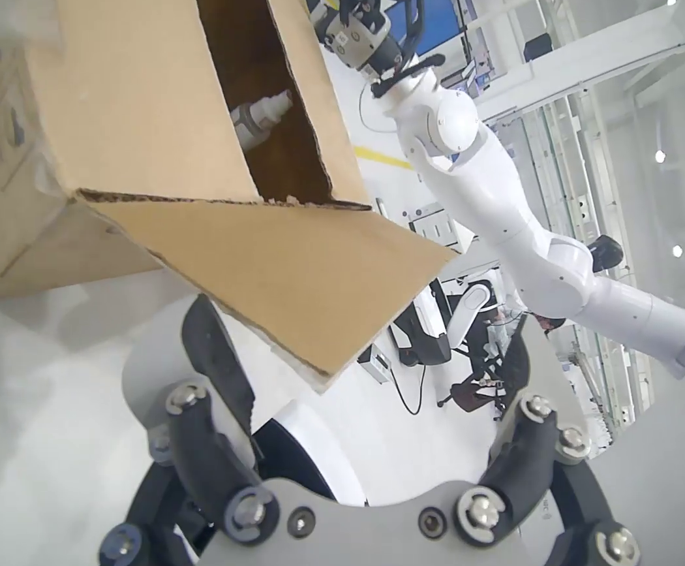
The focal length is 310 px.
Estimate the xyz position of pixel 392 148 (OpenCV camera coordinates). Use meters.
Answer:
(0.530, -1.425, 3.342)

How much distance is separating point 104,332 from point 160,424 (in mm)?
227

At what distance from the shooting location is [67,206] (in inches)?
4.92

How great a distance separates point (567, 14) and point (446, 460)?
20.732 ft

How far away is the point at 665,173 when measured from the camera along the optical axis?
13.990 feet

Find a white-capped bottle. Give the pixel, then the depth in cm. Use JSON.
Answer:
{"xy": [258, 111], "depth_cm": 31.8}

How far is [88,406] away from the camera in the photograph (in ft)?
0.761

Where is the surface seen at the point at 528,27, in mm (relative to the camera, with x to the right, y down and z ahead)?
(2947, -4105, 4728)

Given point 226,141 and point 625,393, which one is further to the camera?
point 625,393

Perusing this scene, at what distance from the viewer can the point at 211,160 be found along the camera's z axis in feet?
0.617

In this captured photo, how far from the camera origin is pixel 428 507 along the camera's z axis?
0.187 ft

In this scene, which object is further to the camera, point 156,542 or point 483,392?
point 483,392

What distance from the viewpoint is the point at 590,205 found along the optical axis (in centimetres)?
542.2

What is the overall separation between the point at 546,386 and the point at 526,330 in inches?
0.94

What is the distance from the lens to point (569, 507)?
66mm

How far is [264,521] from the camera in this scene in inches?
2.23

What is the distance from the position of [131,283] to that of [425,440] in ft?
7.139

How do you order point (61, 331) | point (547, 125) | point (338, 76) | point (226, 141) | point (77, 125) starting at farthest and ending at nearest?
point (547, 125)
point (338, 76)
point (61, 331)
point (226, 141)
point (77, 125)
